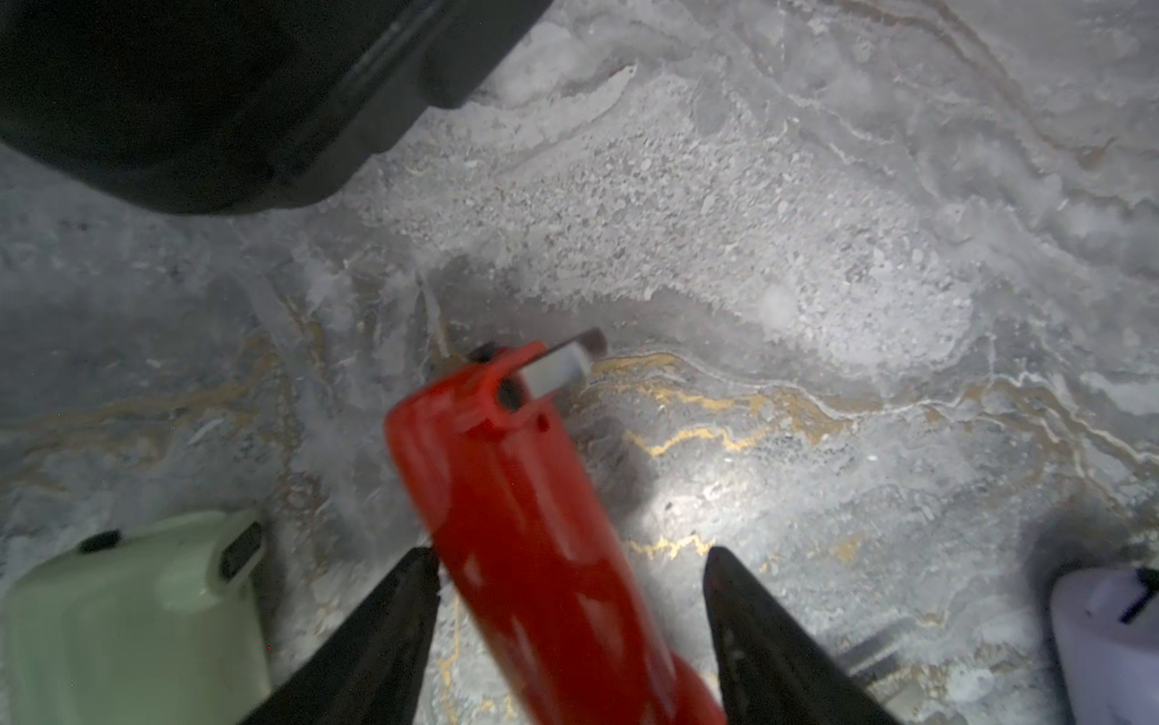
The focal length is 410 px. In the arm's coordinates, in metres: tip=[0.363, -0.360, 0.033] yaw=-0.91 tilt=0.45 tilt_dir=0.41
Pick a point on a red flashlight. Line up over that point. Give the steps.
Red flashlight: pixel (532, 532)
Spot straight below the gripper: (571, 572)
Offset right in the image ≈ -0.009 m
Offset up in the image ≈ 0.017 m
Image right, in the arm's axes = (cos(yaw), sin(yaw)) = (cos(-0.91), sin(-0.91)) = (0.614, -0.790)
Image up, in the arm's axes = (-sin(yaw), cos(yaw)) = (0.790, 0.614)
Move = offset right × image right + offset up × image up = -0.009 × (0.614, -0.790) + 0.017 × (0.790, 0.614) = (0.008, 0.018) m
New position = tip + move = (0.363, -0.360) + (0.008, 0.018) = (0.371, -0.342) m
Length of the move = √(0.008² + 0.018²) = 0.01970 m
Lined up already (within 0.02 m)? 0.01970 < 0.02, so yes
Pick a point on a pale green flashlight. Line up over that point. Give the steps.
Pale green flashlight: pixel (125, 615)
Spot straight below the gripper: (571, 572)
Offset right in the image ≈ -0.085 m
Offset up in the image ≈ 0.003 m
Image right, in the arm's axes = (cos(yaw), sin(yaw)) = (cos(-0.91), sin(-0.91)) = (0.614, -0.790)
Image up, in the arm's axes = (-sin(yaw), cos(yaw)) = (0.790, 0.614)
Move = offset right × image right + offset up × image up = -0.085 × (0.614, -0.790) + 0.003 × (0.790, 0.614) = (-0.050, 0.069) m
New position = tip + move = (0.363, -0.360) + (-0.050, 0.069) = (0.313, -0.291) m
Length of the move = √((-0.050)² + 0.069²) = 0.085 m
Lined up already (within 0.02 m)? 0.085 ≥ 0.02, so no
